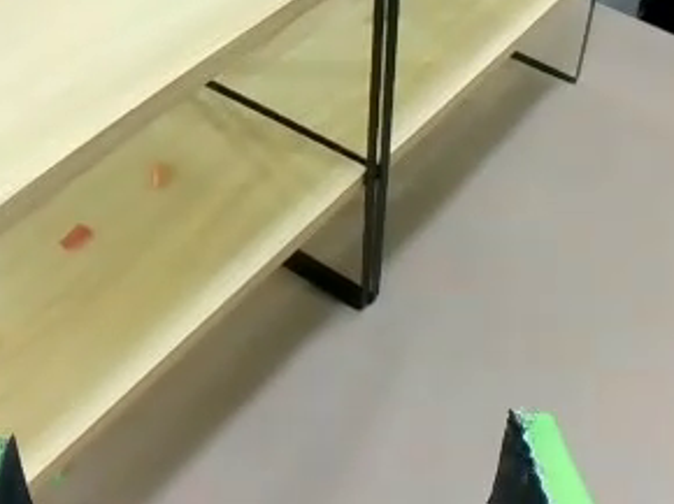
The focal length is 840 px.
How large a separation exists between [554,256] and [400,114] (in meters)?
0.221

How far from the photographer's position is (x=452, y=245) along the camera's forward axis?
0.765 m

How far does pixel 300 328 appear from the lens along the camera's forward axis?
70.2 cm

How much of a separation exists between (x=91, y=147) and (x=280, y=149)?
0.269 meters

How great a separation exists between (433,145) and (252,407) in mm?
348

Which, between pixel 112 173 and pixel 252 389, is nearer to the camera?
pixel 112 173

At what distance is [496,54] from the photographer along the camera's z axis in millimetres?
697

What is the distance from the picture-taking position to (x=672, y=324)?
71.0 centimetres

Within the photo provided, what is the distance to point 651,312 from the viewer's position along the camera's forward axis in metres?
0.719

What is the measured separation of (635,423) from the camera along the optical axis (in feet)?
2.110

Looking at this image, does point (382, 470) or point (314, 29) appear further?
point (314, 29)

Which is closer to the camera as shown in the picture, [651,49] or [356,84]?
[356,84]

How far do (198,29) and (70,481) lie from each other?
372mm

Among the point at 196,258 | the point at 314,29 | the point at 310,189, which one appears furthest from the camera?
the point at 314,29

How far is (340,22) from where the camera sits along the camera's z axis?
28.52 inches

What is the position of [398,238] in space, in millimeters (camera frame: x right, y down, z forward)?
(57, -13, 769)

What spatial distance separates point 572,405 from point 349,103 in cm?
29.9

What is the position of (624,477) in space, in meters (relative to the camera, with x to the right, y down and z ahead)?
(0.224, 0.174, 0.614)

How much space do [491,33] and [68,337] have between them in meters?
0.449

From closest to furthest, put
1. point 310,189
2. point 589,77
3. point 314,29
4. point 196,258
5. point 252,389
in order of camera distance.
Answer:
point 196,258
point 310,189
point 252,389
point 314,29
point 589,77

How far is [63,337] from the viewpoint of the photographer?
0.496 m

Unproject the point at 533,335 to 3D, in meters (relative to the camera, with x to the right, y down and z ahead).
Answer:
(0.167, 0.071, 0.701)

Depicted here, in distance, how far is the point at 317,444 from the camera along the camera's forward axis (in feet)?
2.066
